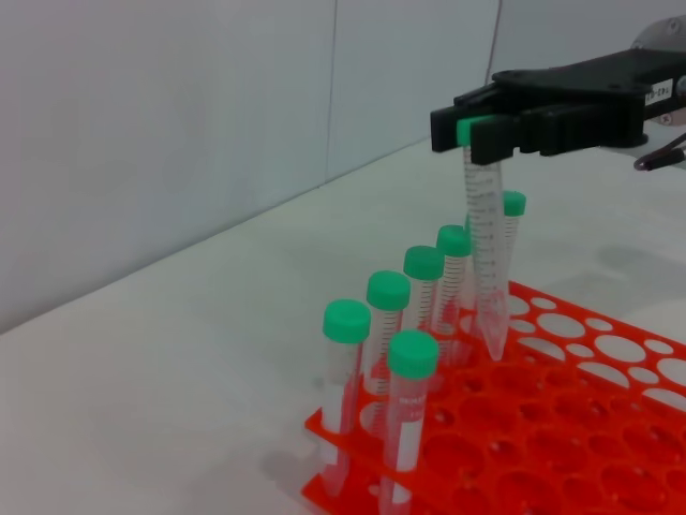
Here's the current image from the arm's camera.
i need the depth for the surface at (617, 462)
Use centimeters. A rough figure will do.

31 centimeters.

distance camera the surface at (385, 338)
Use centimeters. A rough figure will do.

32 centimeters.

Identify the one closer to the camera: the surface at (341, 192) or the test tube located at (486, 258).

The test tube located at (486, 258).

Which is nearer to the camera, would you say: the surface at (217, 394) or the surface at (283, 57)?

The surface at (217, 394).

